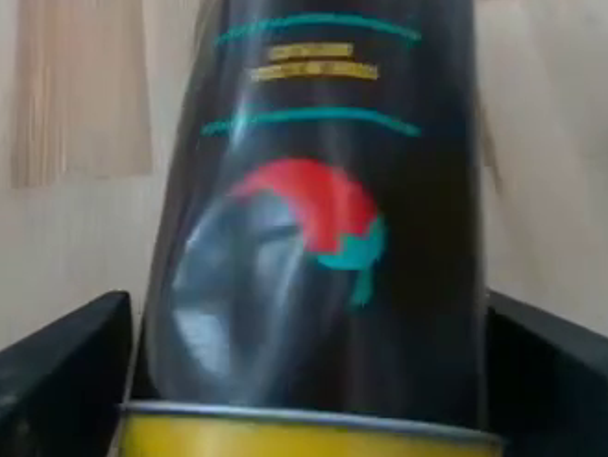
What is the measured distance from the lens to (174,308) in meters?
0.073

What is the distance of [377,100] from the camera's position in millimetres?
76

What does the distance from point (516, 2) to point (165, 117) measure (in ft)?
0.290

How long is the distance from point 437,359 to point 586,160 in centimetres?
8.4

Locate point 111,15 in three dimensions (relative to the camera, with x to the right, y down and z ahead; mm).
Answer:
(-46, -51, 139)

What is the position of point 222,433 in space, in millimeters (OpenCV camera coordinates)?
(-9, 22, 65)

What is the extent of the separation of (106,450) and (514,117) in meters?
0.108

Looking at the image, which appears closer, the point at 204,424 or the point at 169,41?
the point at 204,424

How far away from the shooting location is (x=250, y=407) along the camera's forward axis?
2.57 inches

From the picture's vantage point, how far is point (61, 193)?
123 mm

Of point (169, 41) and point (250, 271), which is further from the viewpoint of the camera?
point (169, 41)

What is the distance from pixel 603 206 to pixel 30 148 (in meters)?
0.123

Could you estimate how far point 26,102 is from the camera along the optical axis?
12.9 centimetres

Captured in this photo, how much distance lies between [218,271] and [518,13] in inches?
4.40

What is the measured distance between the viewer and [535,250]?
0.419ft

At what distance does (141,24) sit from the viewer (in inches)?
5.45

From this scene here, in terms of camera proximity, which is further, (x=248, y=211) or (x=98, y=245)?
(x=98, y=245)

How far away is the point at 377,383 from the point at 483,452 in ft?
0.055

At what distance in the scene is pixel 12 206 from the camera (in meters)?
0.121

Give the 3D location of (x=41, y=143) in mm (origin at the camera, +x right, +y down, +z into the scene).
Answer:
(-58, -19, 126)

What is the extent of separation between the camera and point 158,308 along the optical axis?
0.075 m
